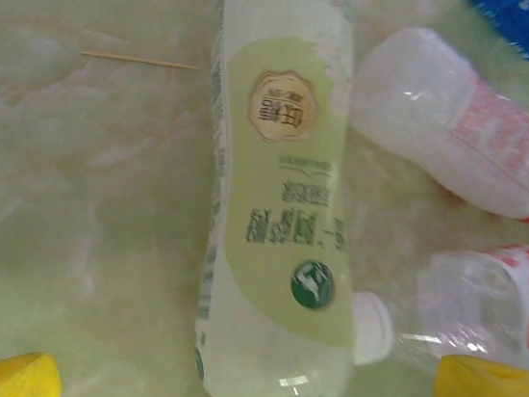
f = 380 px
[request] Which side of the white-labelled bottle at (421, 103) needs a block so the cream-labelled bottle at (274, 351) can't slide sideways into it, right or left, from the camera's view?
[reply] left
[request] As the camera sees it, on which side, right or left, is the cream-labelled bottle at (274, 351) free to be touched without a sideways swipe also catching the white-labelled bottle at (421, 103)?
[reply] left
